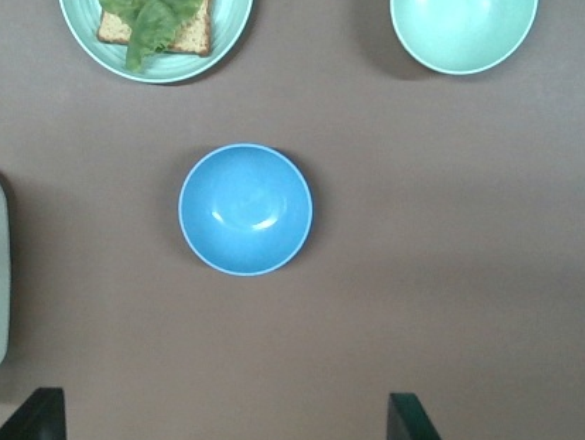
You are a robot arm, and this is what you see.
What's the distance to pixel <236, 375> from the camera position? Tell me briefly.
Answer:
About 643 mm from the camera.
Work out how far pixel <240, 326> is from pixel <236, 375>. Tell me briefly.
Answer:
My estimate is 62 mm.
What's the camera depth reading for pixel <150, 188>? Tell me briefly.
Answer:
Roughly 603 mm from the viewpoint.
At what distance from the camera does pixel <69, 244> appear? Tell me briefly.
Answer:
613 mm or so.
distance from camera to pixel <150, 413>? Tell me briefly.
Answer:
Maybe 653 mm.
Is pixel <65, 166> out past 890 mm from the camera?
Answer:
no
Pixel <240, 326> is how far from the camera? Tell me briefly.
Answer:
Its depth is about 633 mm.
